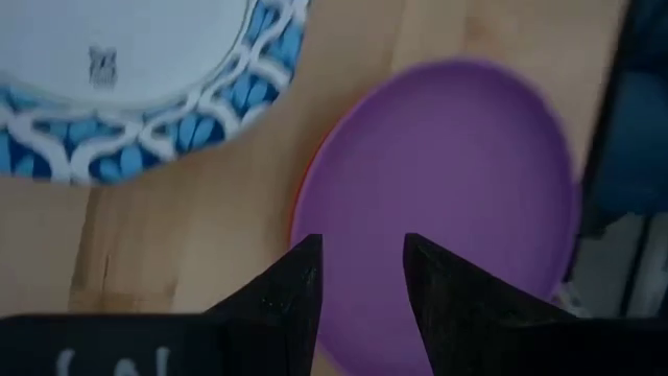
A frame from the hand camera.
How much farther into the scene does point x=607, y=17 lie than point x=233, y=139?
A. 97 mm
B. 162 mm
A.
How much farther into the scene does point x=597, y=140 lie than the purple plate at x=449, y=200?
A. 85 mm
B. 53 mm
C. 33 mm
B.
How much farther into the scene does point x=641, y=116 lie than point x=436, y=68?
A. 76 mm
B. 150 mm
A.
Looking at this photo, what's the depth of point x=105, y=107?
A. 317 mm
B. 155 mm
B.
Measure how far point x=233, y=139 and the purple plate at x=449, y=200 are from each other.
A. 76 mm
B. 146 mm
B.
